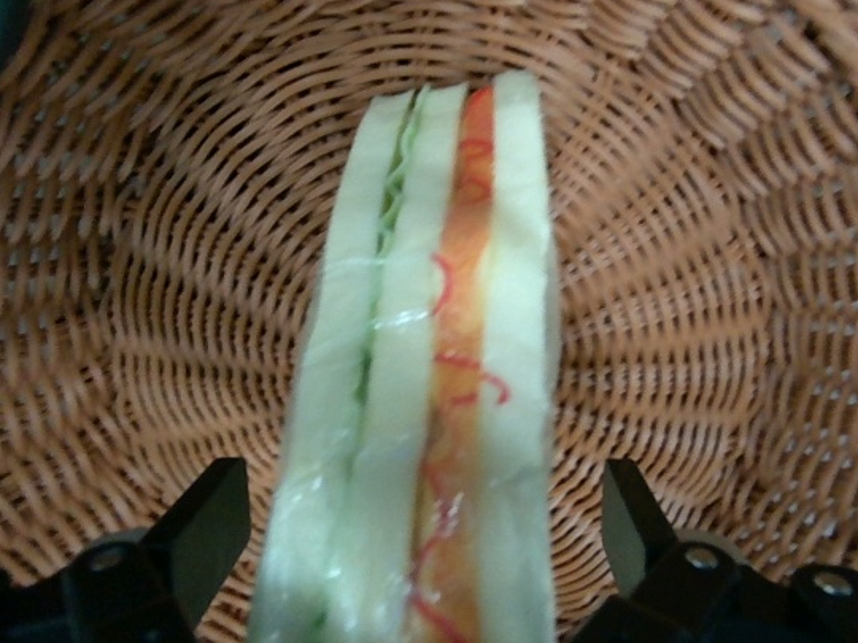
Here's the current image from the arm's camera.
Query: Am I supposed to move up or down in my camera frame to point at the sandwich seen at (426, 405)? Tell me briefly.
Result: Nudge it up.
